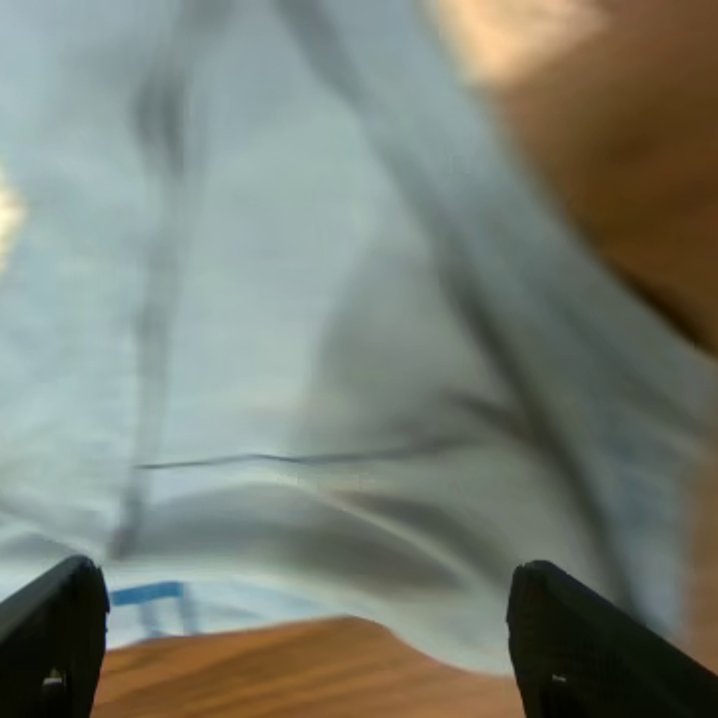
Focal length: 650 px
From the viewpoint of this photo, the cloth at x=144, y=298 is 7.3 inches away.
The lateral offset of the cloth from the gripper fingertips is 1.8 inches to the left.
